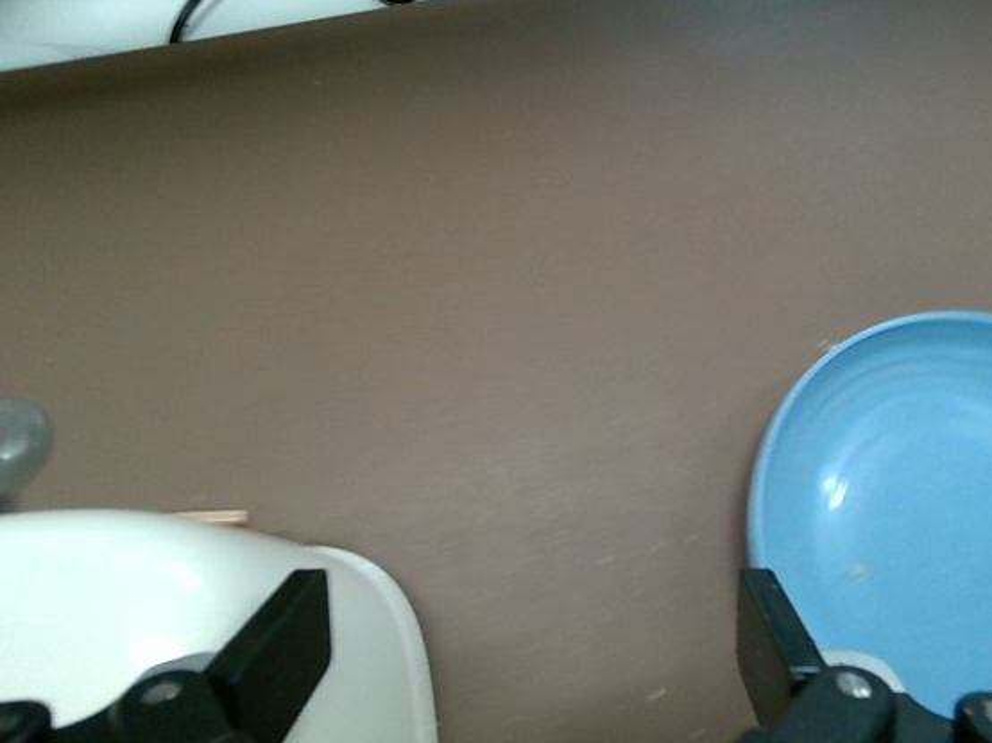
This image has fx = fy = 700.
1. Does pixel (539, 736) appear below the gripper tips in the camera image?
yes
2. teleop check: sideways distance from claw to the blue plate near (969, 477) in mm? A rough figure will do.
right 180
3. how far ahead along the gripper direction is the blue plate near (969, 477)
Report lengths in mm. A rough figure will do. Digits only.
135
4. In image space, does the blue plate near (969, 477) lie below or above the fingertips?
above
